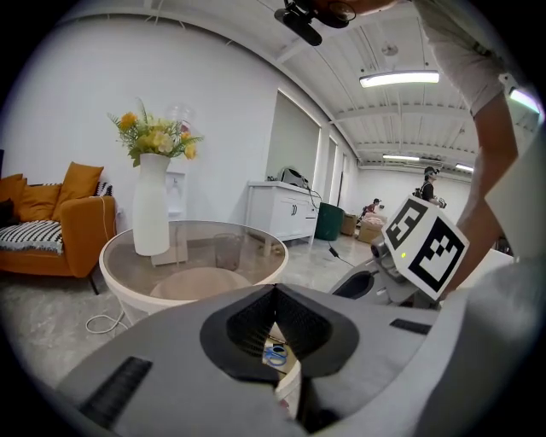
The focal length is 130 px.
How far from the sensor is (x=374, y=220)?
2425 mm

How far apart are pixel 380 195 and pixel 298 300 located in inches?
225.40

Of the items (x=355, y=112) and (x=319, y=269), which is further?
(x=355, y=112)

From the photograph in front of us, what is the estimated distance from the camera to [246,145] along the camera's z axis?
145.6 centimetres

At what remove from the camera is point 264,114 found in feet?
4.936

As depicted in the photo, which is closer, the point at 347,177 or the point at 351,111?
the point at 351,111

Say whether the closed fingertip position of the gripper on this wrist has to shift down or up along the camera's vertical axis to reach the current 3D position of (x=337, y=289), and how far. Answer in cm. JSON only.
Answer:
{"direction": "down", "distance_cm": 4.7}

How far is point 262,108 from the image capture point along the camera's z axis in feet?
4.802

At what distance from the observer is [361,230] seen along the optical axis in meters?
2.567

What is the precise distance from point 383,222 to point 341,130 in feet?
8.147

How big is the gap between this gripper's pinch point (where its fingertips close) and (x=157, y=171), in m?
0.345

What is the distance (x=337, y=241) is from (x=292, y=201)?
1.465 metres

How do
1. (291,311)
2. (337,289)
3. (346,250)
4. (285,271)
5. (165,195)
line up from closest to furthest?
(291,311)
(337,289)
(165,195)
(285,271)
(346,250)

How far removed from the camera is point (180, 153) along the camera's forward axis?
265 millimetres

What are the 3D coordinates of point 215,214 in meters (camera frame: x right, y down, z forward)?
(-0.653, -0.054, 1.367)

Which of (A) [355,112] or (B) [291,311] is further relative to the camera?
(A) [355,112]

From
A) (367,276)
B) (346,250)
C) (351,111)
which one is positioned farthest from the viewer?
(351,111)

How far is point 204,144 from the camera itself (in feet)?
3.704

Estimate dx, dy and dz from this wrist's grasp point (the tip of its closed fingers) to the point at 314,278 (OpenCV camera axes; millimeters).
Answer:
(348, 467, 934)

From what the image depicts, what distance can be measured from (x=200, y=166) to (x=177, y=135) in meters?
1.101

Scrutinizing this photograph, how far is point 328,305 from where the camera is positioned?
0.066 metres

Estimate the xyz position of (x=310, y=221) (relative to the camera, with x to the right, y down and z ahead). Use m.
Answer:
(0.524, 0.029, 1.816)

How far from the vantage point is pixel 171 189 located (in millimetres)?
810

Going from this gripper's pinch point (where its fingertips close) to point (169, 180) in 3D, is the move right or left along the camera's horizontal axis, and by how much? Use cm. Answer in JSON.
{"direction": "left", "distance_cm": 78.2}

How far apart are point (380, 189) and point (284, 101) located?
456.3cm

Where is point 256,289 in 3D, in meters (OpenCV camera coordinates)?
(-0.014, 0.057, 0.097)

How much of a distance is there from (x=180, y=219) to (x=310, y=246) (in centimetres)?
172.4
